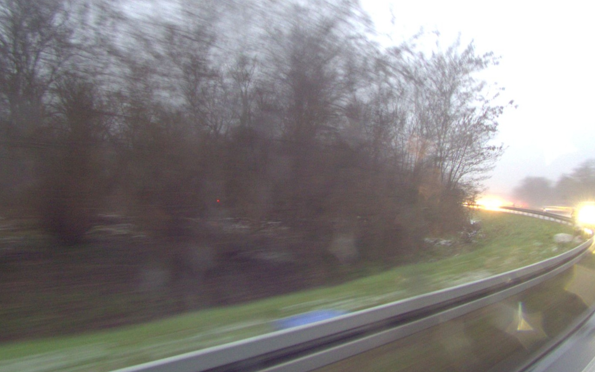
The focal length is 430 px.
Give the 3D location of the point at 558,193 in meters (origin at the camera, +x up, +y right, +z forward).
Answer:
(-0.16, 5.97, 9.78)

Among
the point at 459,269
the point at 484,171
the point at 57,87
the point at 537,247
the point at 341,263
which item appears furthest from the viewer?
the point at 484,171

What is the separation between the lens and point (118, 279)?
9.16 m

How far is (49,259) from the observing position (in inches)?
414

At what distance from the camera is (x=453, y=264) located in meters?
7.50

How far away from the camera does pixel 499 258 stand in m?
8.13

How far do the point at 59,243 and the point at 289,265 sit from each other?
20.8 feet

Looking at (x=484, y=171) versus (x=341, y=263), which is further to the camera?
(x=484, y=171)

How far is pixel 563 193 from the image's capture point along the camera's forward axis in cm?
963

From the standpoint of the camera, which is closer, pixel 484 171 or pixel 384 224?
pixel 384 224

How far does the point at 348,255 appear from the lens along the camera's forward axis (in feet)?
47.2

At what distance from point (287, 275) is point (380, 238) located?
191 inches

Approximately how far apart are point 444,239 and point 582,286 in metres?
16.4

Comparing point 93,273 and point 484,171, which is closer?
point 93,273

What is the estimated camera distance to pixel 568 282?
725cm

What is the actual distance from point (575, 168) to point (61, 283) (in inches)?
449

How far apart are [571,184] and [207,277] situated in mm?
8670

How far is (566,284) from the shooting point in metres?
7.06

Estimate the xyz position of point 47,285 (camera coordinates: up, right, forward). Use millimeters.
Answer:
(-1950, -5111, 8616)

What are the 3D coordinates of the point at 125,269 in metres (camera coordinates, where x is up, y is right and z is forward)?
(-1.92, -4.08, 10.02)

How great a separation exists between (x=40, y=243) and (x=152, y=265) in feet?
21.9

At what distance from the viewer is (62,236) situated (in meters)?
11.5

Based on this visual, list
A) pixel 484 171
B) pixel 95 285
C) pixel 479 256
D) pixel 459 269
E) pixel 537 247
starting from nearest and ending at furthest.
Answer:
pixel 459 269, pixel 479 256, pixel 95 285, pixel 537 247, pixel 484 171
